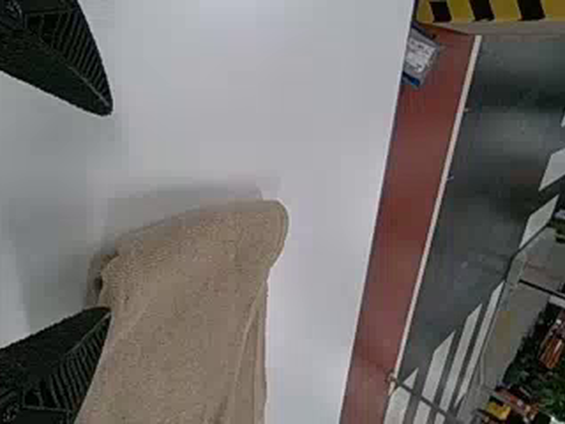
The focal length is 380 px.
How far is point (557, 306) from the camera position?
32.114ft

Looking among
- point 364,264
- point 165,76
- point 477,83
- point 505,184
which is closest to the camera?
point 165,76

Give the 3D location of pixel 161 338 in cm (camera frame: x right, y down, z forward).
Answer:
(-10.0, 10.4, 31.0)

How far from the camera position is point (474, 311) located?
5.169 m

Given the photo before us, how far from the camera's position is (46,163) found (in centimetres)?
22.2

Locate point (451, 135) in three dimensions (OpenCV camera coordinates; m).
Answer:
(1.190, -0.545, 2.759)

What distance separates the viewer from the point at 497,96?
325.0 centimetres

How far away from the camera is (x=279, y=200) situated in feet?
1.269

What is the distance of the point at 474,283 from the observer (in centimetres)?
468.7

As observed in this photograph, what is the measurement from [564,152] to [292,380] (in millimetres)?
7458

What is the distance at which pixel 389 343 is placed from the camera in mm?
3205

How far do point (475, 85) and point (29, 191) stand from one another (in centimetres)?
319.0

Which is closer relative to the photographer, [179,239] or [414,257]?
[179,239]

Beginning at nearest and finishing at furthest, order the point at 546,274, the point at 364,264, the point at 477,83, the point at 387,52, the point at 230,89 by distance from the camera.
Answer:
1. the point at 230,89
2. the point at 387,52
3. the point at 364,264
4. the point at 477,83
5. the point at 546,274

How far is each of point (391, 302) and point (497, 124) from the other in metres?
1.880

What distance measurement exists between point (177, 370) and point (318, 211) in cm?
22.1

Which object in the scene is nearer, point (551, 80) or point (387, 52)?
point (387, 52)

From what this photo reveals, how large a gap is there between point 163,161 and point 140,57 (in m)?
0.073

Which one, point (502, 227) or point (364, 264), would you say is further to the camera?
point (502, 227)

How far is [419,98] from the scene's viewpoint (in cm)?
225.4

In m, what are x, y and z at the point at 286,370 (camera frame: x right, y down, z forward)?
(0.005, 0.208, 0.503)

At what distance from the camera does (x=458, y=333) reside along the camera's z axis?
4.875 meters

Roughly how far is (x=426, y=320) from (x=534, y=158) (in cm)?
278.6
